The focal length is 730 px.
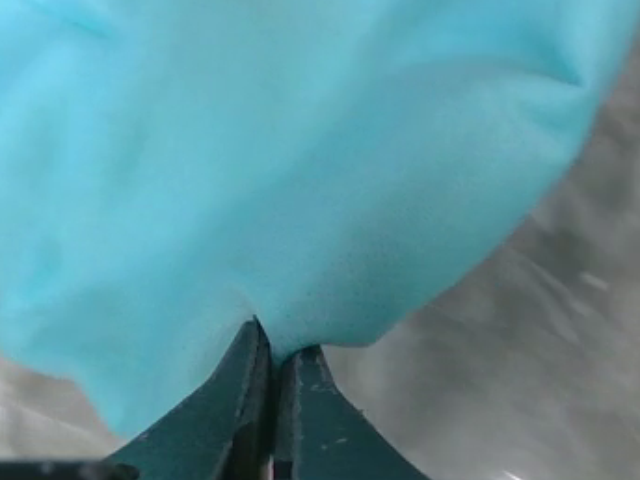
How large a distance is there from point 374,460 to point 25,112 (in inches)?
8.12

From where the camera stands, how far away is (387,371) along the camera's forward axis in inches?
10.30

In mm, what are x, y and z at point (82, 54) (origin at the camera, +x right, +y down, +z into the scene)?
(-80, -62, 246)

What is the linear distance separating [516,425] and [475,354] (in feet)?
0.094

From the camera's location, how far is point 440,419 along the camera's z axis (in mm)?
259

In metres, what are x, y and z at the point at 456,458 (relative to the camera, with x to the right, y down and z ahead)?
(0.049, 0.078, 0.258)

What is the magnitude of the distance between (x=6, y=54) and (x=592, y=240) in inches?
8.45

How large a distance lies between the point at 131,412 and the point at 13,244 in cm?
7.1

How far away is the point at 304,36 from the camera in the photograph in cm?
23.8

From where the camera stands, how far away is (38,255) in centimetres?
24.9

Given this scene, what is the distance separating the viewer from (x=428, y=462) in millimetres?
258

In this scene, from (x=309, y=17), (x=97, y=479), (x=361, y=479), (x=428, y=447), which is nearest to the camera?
(x=97, y=479)

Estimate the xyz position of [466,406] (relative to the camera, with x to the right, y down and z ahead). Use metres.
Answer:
(0.052, 0.059, 0.259)

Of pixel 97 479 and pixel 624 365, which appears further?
pixel 624 365

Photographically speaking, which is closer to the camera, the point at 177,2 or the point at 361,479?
the point at 361,479

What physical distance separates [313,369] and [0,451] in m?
0.199

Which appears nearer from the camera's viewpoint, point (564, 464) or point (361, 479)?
point (361, 479)

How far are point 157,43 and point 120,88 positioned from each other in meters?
0.019

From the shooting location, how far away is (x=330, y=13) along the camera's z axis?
23.6 centimetres

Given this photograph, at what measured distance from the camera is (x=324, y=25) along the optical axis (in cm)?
23.6

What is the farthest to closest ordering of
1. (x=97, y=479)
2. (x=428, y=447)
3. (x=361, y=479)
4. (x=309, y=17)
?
(x=428, y=447), (x=309, y=17), (x=361, y=479), (x=97, y=479)

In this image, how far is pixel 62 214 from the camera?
247 mm

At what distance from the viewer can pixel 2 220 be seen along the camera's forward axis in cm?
25.0
